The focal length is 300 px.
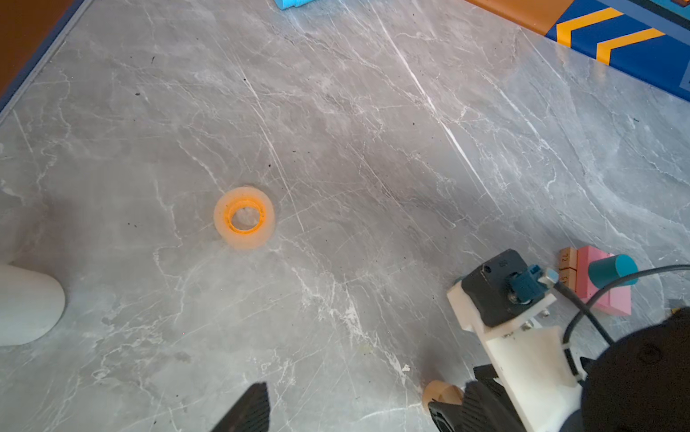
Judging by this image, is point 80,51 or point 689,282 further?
point 689,282

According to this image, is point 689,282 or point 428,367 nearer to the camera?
point 428,367

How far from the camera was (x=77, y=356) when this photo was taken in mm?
240

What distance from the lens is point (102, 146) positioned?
0.297 m

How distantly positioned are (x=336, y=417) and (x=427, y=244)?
178mm

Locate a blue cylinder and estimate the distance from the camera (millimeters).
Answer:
(611, 270), 284 millimeters

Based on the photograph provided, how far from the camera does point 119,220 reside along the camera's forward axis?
0.910 feet

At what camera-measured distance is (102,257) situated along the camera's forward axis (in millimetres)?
265

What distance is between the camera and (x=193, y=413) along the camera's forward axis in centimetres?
23.8

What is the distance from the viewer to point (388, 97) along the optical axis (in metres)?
0.377

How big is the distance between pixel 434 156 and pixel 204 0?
32.0cm

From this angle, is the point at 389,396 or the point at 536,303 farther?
the point at 389,396

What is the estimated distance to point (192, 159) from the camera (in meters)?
0.307

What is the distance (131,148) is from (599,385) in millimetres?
371

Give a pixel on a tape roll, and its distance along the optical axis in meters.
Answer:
(244,217), 0.295 meters

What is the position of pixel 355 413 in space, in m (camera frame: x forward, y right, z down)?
(0.255, 0.010, 0.161)

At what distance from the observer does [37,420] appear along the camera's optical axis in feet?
0.734

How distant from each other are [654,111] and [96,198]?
2.556ft

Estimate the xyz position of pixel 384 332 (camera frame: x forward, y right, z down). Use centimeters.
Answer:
(28.1, 3.9, 10.5)
